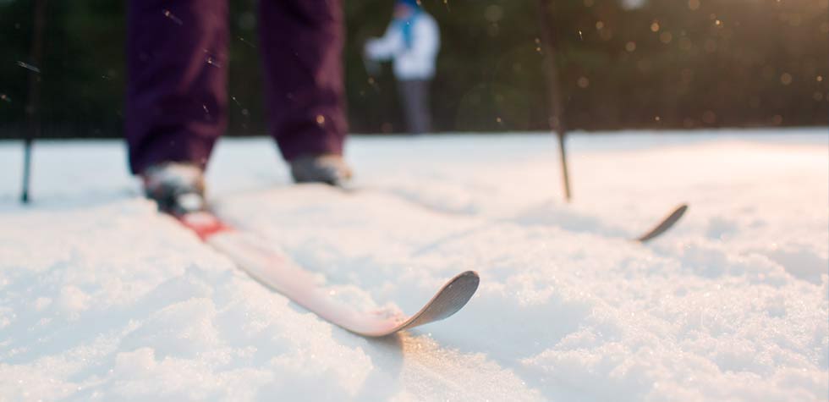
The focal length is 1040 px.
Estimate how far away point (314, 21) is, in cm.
218.7
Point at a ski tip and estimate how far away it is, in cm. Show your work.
Pixel: (664, 223)
Endpoints: (639, 242), (687, 206)
Size in pixels = √((687 − 639)² + (242 − 206)²) = 60 px
Physical size ≈ 9.1 cm
Distance = focal length × physical size / size in pixels = 1040 × 9.1 / 60 = 157.7 cm
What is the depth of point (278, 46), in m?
2.185
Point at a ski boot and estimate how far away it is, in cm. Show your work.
Pixel: (175, 188)
Endpoints: (143, 173), (205, 204)
Size in pixels = √((205 − 143)² + (204 − 173)²) = 69 px
Physical size ≈ 12.6 cm
Distance = focal length × physical size / size in pixels = 1040 × 12.6 / 69 = 189.9 cm
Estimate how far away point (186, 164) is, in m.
1.940
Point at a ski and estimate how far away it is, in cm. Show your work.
Pixel: (315, 293)
Endpoints: (176, 217), (458, 311)
Size in pixels = √((458 − 176)² + (311 − 217)²) = 297 px
Physical size ≈ 41.4 cm
Distance = focal length × physical size / size in pixels = 1040 × 41.4 / 297 = 145.0 cm
